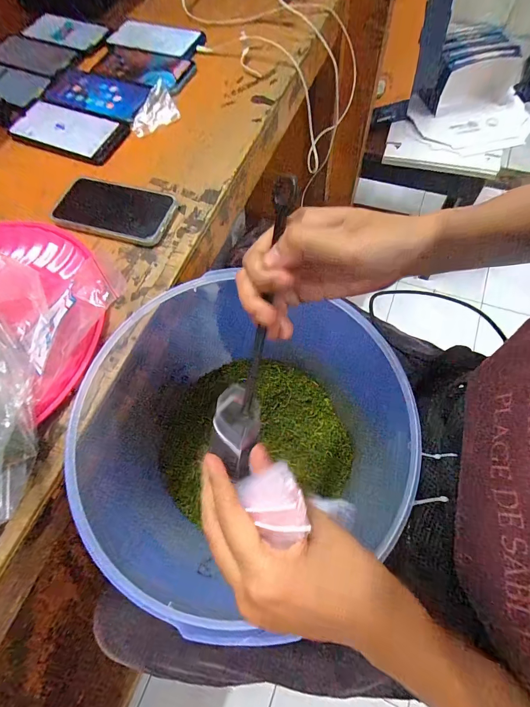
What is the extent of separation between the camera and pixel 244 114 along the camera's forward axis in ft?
1.493

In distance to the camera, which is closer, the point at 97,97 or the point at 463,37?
the point at 97,97

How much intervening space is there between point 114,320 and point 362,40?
0.792 m

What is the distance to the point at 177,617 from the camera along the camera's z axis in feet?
0.725

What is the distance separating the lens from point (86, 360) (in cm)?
32.2

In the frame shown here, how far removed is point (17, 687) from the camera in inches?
27.05

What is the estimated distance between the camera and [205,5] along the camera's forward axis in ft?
2.033

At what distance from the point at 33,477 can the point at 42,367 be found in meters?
0.097

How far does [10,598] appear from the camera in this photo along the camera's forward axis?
28.5cm

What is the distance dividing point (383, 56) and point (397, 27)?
0.071 metres

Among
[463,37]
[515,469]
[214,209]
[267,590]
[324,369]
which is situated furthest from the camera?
[463,37]

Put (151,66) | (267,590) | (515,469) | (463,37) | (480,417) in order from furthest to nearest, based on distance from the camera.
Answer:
1. (463,37)
2. (151,66)
3. (480,417)
4. (515,469)
5. (267,590)

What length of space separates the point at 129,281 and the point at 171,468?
0.241 m

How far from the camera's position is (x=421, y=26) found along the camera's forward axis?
0.675m

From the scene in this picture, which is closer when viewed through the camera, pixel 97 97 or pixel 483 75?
pixel 97 97

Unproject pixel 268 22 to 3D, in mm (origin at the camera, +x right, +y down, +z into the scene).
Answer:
(5, -528, 523)

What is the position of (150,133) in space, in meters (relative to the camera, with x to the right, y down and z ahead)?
(-0.160, -0.306, 0.456)

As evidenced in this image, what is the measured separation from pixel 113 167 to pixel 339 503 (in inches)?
19.00

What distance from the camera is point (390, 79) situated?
79.6 centimetres

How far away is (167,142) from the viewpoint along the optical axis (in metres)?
0.443

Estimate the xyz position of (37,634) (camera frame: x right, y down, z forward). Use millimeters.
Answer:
(-540, 668, 780)

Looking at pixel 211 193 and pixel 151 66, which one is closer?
pixel 211 193

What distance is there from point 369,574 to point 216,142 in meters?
0.504
